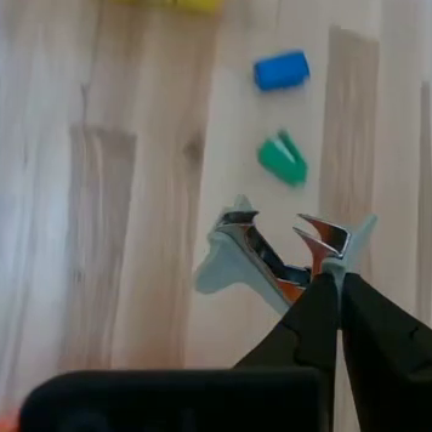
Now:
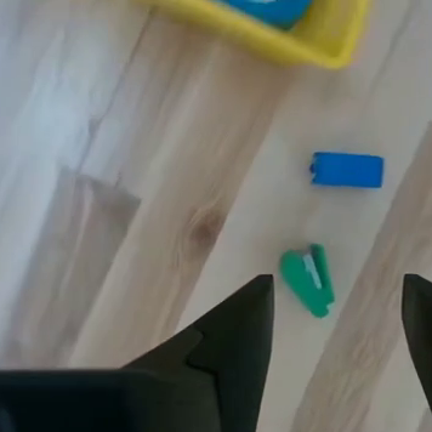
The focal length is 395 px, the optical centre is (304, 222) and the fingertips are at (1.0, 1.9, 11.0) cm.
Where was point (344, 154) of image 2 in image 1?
[274, 58]
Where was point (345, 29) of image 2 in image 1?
out of view
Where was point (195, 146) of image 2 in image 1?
[164, 86]
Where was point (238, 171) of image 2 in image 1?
[202, 97]
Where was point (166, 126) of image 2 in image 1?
[138, 77]
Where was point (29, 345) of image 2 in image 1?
[88, 267]
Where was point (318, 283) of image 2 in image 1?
[292, 159]
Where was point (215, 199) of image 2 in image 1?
[192, 122]
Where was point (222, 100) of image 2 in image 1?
[172, 48]
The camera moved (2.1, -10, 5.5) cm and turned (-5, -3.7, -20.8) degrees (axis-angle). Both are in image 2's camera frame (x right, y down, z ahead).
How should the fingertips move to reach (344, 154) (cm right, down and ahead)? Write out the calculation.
Match in image 1: (274, 58)
Lens distortion: small
Without the rotation = (274, 58) rotated by (5, 3.7, 20.8) degrees = (367, 21)
Parallax in y = 21 - 154 = -133 px
Pixels from centre = 21 - 222 = -201 px
Depth = (focal length × move down - pixels from centre × move ahead) / parallax = (395 × (-10) - (-201) × 5.5) / (-133) = (-3950 - (-1105.5)) / (-133) = -2844.5 / (-133) = 21.4 cm
Right of the camera = (x - centre x) × depth / focal length = (344 - 304) × 21.4 / 395 = 2.2 cm
Down from the camera = (y - centre y) × depth / focal length = (154 - 222) × 21.4 / 395 = -3.7 cm
Offset = (right, down, depth) - fingertips = (2.2, -3.7, 21.4) - (1.0, 1.9, 11.0) = (1.2, -5.6, 10.4) cm
Would the fingertips close on that exact spot? no
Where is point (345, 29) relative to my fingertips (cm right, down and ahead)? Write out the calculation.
Match in image 1: out of view, so can't triangulate
Depth ≈ 16.7 cm
Right of the camera = (x - centre x) × depth / focal length = (345 - 304) × 16.7 / 395 = 1.7 cm
Down from the camera = (y - centre y) × depth / focal length = (29 - 222) × 16.7 / 395 = -8.2 cm
Offset = (right, down, depth) - fingertips = (1.7, -8.2, 16.7) - (1.0, 1.9, 11.0) = (0.7, -10.1, 5.7) cm
Would the fingertips close on that exact spot? no
